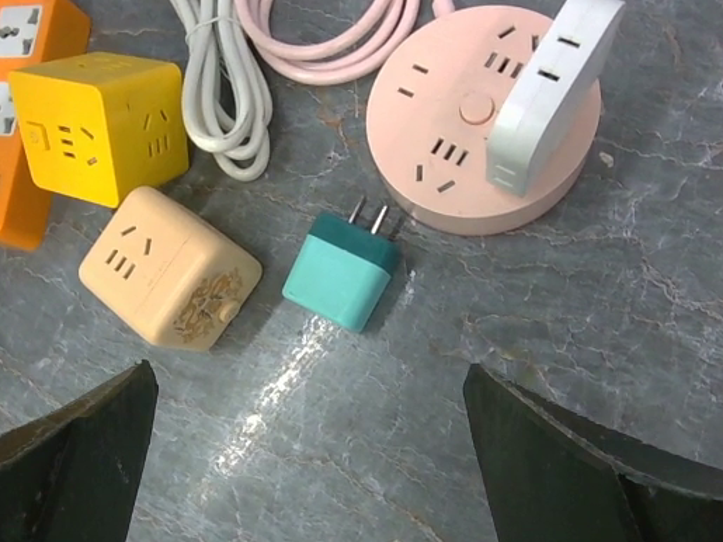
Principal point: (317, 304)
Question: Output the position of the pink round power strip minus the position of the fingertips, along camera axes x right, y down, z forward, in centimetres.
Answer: 5.8, -11.7, 9.9

